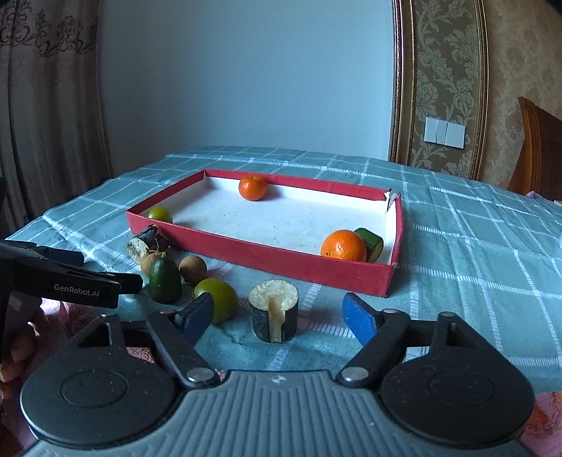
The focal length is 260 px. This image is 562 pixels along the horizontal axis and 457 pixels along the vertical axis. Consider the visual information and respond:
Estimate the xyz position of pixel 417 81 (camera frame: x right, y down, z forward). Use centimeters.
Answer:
(47.3, -52.1, 69.0)

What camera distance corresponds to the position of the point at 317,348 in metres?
0.173

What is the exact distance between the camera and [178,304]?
0.689ft

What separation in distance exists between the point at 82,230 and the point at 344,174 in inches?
19.90

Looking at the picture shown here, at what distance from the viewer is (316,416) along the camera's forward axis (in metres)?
0.043

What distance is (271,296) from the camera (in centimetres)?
17.7

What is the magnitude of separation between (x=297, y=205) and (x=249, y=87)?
2.307 feet

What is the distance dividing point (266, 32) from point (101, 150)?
88.7cm

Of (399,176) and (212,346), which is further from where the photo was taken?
(399,176)

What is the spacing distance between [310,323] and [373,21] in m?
0.996

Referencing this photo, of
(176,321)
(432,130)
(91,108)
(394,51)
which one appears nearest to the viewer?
(176,321)

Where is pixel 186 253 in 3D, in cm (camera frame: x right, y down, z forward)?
(-10.2, 2.1, 28.0)

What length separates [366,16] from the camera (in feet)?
2.142

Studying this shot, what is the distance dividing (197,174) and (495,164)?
1.143 metres

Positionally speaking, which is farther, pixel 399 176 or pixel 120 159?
pixel 120 159

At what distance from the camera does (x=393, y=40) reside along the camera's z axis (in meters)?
0.650

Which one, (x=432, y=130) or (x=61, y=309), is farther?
(x=432, y=130)

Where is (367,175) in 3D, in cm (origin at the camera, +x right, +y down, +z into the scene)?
(19.1, -12.5, 53.1)

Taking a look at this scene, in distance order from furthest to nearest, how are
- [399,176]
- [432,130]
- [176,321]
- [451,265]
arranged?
[432,130] → [399,176] → [451,265] → [176,321]

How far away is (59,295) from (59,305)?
82mm

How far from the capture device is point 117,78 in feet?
2.807

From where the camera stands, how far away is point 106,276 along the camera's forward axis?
0.174m

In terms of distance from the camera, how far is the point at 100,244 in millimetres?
292
